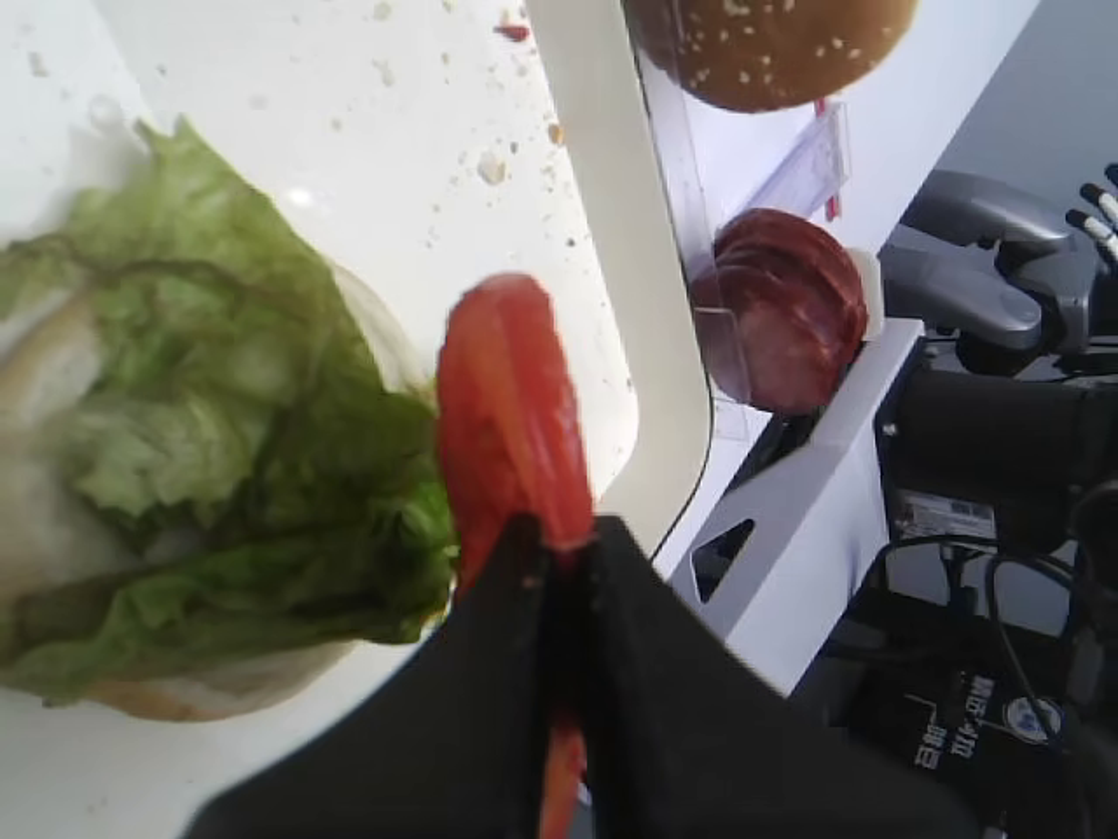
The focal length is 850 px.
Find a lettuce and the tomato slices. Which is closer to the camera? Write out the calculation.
Lettuce: pixel (212, 413), depth ≈ 13.5 cm
Tomato slices: pixel (509, 420), depth ≈ 11.3 cm
Depths: 11.3 < 13.5
Closer: tomato slices
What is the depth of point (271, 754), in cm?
19.1
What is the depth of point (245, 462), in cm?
13.8
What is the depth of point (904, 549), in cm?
50.0
